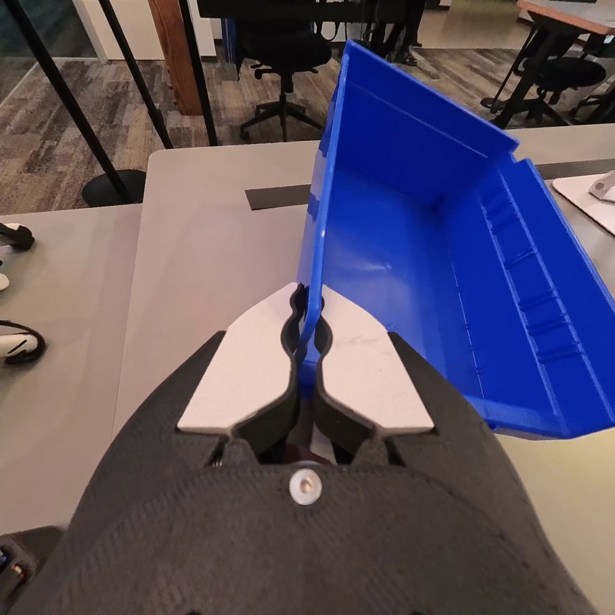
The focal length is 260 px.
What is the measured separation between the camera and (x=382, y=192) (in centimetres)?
32.1

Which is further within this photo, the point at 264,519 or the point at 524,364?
the point at 524,364

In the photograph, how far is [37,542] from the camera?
20.1 centimetres

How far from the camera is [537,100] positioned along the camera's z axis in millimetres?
2282

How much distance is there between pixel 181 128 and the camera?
2.007 metres

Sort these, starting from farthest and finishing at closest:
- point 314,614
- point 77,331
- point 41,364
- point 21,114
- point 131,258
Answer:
1. point 21,114
2. point 131,258
3. point 77,331
4. point 41,364
5. point 314,614

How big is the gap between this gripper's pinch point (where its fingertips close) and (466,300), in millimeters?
207

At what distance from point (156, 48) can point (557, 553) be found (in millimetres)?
4255

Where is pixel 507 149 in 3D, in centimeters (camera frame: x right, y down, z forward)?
(21.4, -16.9, 27.6)

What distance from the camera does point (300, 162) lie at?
437 mm

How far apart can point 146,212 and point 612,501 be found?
0.544m

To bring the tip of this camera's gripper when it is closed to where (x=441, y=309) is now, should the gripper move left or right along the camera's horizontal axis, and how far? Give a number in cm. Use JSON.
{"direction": "right", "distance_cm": 13.5}

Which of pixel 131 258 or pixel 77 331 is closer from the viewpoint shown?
pixel 77 331

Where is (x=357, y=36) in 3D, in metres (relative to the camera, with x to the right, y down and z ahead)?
(0.644, -3.503, 3.337)

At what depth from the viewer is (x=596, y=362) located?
169 mm

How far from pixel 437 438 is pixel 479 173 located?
0.349 m

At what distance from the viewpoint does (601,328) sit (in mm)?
171

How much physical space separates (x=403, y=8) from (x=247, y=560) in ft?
6.166

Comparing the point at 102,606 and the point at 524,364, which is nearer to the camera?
the point at 102,606

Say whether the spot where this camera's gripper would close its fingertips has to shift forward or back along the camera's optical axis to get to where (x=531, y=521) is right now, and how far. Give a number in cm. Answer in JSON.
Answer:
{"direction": "back", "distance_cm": 9.5}

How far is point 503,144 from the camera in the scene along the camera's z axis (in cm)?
27.4

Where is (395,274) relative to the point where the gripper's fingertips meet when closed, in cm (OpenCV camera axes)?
(8.8, -2.3, 11.8)

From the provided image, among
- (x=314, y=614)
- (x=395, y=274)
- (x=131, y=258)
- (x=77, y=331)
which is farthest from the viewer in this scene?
(x=131, y=258)

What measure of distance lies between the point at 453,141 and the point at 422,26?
18.456ft

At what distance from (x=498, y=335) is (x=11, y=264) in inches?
25.17

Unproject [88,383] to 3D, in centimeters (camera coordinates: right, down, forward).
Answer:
(-25.6, 8.8, 30.1)

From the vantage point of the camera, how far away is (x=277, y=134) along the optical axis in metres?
2.010
